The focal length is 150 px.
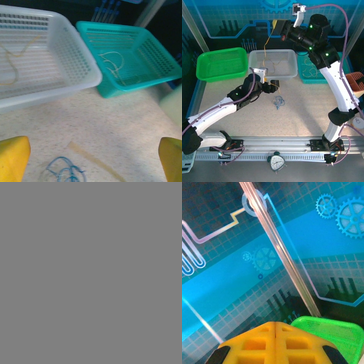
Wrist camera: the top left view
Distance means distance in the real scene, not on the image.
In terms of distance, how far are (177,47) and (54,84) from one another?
0.563 meters

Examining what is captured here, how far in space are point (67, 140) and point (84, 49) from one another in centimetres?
22.3

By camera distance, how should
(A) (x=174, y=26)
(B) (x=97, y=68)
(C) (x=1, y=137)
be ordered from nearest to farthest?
(C) (x=1, y=137), (B) (x=97, y=68), (A) (x=174, y=26)

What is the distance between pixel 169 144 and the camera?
0.082 m

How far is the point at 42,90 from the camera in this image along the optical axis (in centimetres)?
37.6

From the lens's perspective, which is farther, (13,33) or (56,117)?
(13,33)

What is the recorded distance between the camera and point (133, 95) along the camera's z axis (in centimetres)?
50.8

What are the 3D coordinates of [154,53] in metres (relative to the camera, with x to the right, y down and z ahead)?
(0.259, -0.151, 0.597)

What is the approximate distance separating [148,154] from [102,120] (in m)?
0.156

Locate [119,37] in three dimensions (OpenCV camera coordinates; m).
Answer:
(0.113, -0.209, 0.573)

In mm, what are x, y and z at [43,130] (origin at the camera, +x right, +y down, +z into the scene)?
(-106, 88, 327)

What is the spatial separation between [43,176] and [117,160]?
6.76 inches

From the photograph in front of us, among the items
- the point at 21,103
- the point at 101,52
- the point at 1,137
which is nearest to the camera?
the point at 21,103

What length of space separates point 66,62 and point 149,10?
52.8 cm

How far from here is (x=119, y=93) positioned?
43.5cm

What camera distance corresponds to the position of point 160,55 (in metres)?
0.580

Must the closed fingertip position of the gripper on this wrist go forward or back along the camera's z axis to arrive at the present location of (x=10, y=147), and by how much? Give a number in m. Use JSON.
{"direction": "back", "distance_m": 0.017}

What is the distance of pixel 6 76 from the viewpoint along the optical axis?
359mm

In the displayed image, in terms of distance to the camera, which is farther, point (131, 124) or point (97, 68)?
point (131, 124)

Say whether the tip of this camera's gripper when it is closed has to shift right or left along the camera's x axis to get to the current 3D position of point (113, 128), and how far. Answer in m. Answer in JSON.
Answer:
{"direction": "right", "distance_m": 0.058}

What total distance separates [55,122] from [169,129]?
14.59 inches

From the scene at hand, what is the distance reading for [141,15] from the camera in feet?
2.358

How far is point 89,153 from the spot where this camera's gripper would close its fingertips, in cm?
26.8

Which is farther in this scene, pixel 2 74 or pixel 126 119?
pixel 126 119

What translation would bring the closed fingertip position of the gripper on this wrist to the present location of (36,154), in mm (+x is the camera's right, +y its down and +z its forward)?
(-112, 94, 202)

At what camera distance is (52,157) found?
11.93 inches

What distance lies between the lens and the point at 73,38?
39.8 centimetres
